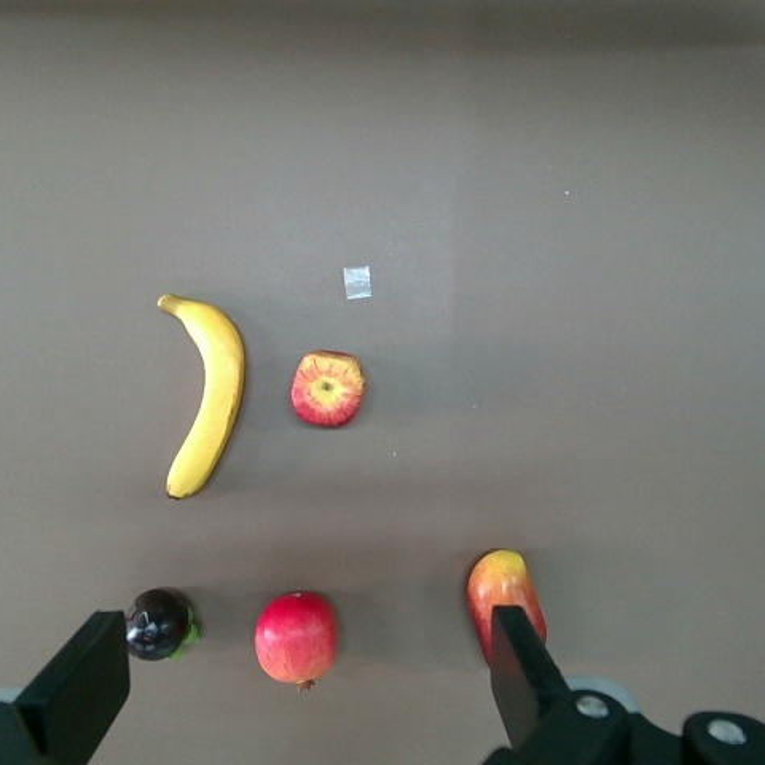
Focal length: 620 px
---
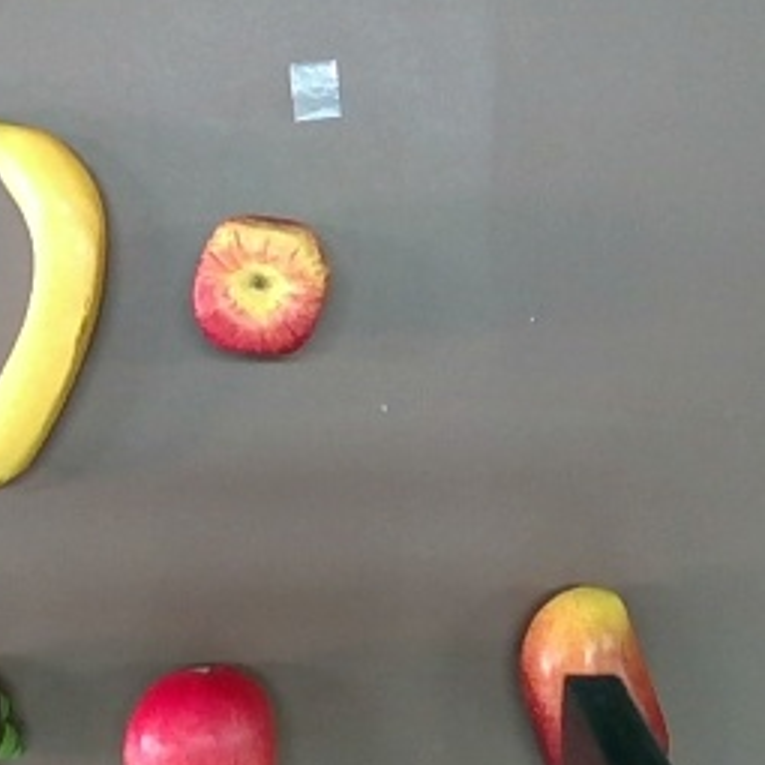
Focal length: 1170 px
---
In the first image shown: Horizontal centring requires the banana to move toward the right.
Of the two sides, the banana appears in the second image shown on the left.
